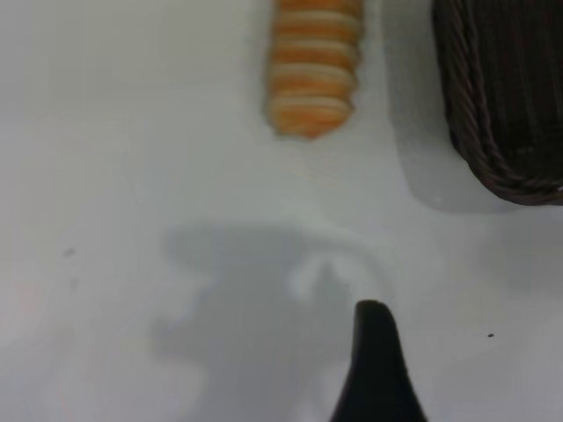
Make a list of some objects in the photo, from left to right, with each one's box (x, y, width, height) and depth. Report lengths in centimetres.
orange striped bread: [268, 0, 95, 138]; 35.6 cm
brown wicker basket: [433, 0, 130, 206]; 39.3 cm

